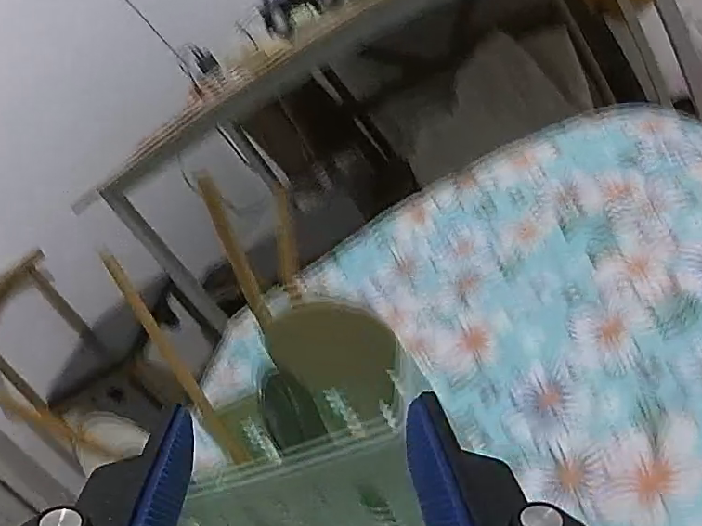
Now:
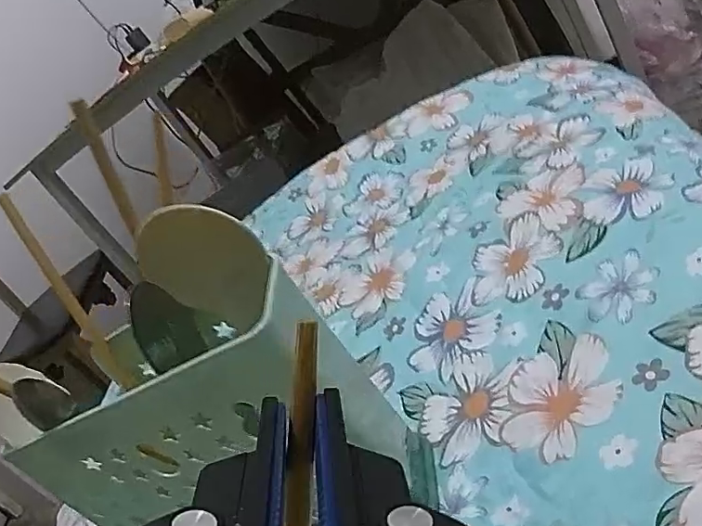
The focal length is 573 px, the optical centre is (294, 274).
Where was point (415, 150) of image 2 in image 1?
[504, 203]
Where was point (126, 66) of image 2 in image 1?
[197, 91]
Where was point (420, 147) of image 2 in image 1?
[508, 199]
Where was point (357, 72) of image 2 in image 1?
[428, 105]
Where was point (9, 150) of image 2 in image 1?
[75, 169]
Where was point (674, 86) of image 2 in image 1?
out of view
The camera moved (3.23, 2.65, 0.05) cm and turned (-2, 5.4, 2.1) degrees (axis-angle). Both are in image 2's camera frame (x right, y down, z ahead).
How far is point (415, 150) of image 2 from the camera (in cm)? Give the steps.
Same point in image 1: (504, 203)
Lens distortion: too large to triangulate
Estimated depth ≈ 54.6 cm
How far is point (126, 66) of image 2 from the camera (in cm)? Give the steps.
Same point in image 1: (197, 91)
Lens distortion: too large to triangulate
Estimated depth ≈ 129.5 cm
